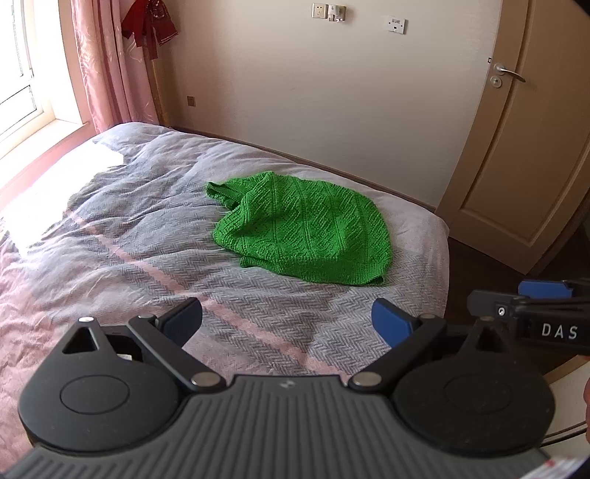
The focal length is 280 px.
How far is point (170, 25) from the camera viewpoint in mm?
1381

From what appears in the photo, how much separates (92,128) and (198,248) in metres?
1.58

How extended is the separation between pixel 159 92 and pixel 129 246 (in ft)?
5.57

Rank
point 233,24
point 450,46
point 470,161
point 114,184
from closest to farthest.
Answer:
point 114,184 → point 450,46 → point 470,161 → point 233,24

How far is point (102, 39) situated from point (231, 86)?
0.99 meters

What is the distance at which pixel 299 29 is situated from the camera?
1187 mm

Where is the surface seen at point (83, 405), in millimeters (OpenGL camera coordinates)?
(-47, -40, -41)

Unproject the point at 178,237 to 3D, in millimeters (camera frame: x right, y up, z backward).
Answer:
(-263, -9, -632)

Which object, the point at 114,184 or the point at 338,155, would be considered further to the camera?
the point at 338,155

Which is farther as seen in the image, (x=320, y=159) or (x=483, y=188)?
(x=320, y=159)

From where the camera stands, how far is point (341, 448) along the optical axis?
4.0 centimetres

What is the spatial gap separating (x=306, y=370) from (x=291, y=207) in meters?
0.38

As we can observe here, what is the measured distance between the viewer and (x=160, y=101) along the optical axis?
1.77 metres

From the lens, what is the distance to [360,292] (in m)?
0.53

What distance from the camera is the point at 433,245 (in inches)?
23.91

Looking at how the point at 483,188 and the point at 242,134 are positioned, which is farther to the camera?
the point at 242,134

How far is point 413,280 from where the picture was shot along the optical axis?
20.78 inches

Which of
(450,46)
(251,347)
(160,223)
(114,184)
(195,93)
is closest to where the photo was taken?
(251,347)

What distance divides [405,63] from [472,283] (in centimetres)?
120.5

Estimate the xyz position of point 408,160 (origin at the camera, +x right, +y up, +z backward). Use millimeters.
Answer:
(706, 426, -1460)

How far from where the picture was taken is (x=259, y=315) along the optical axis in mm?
503

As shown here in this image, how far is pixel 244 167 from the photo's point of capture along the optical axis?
0.81 metres

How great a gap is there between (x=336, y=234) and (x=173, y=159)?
0.62m
